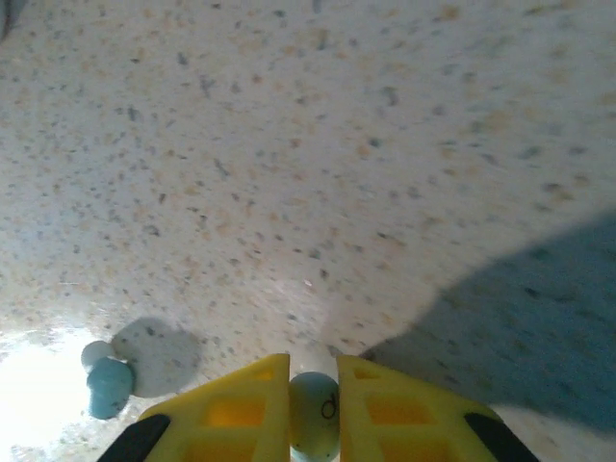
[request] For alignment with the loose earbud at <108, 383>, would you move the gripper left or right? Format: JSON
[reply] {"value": "left"}
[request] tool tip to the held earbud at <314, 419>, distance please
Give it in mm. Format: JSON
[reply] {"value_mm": 10}
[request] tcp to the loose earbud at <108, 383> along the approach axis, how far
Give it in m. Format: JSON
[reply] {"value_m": 0.027}
